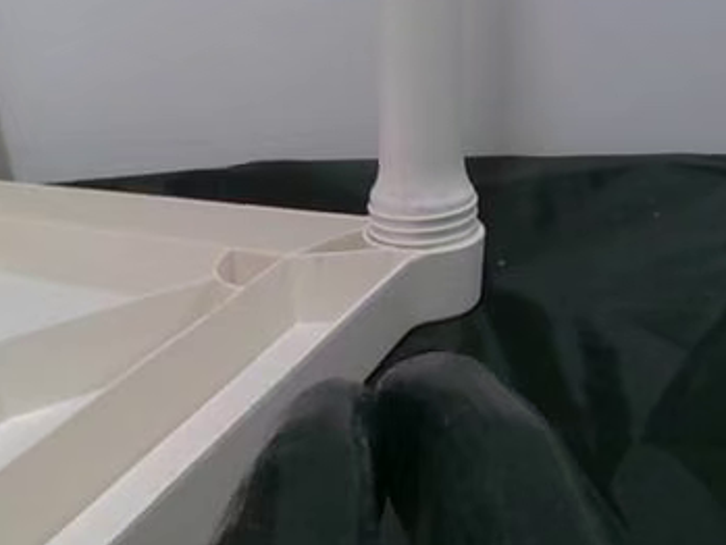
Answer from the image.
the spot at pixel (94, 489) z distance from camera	23.1cm
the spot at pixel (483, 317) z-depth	36.5cm
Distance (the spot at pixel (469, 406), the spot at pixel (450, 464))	0.8cm
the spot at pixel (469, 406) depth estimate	7.9cm
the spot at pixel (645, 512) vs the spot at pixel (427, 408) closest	The spot at pixel (427, 408)
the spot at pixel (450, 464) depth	7.2cm
